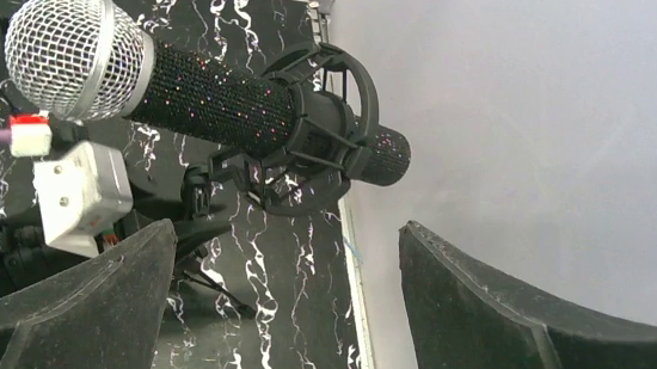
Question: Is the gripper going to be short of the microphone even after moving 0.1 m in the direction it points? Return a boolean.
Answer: False

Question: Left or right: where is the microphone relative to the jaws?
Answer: Left for the microphone.

